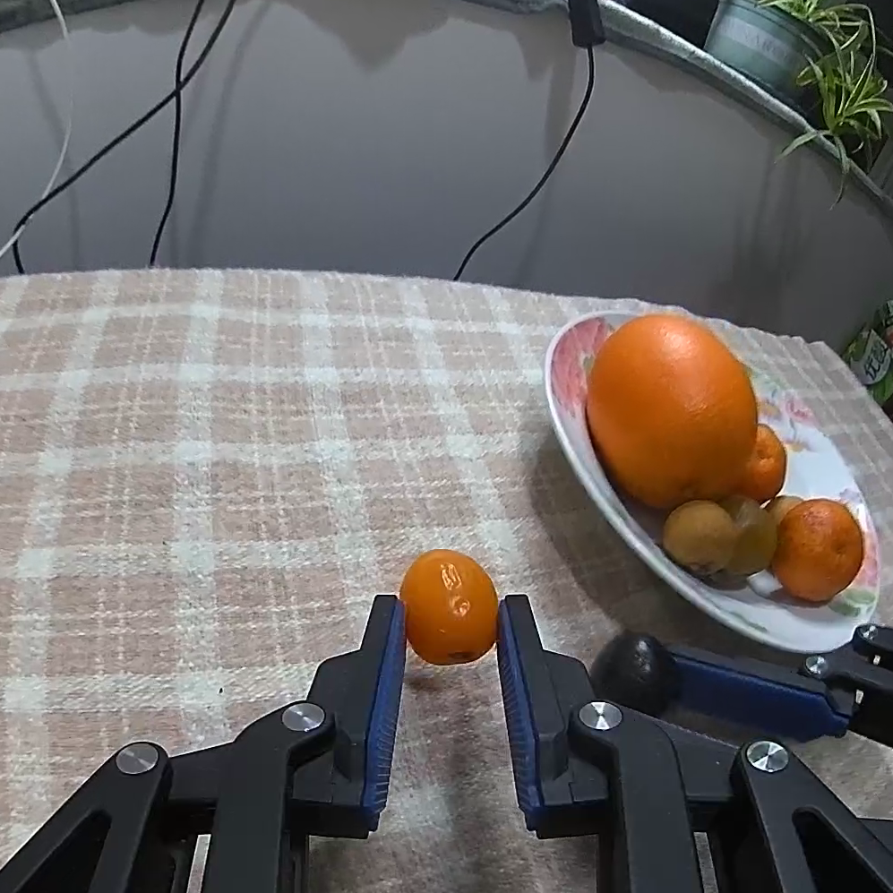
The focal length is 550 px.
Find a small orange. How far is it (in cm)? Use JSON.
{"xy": [450, 606], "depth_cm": 12.1}
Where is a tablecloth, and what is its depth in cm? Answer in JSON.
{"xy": [103, 459], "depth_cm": 15.2}
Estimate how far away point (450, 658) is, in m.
0.122
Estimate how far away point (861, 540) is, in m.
0.167
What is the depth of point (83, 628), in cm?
11.8
